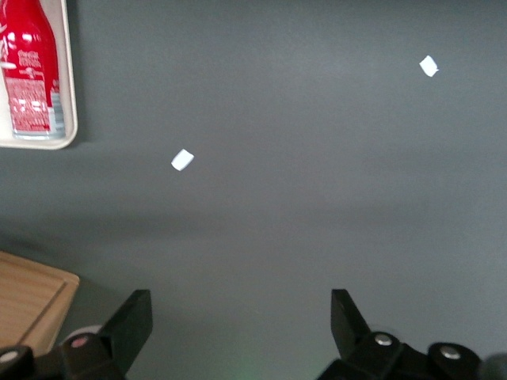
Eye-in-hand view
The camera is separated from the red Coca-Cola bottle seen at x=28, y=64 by 12.9 in.
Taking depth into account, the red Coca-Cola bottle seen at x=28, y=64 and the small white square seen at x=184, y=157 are 7.8 in apart.
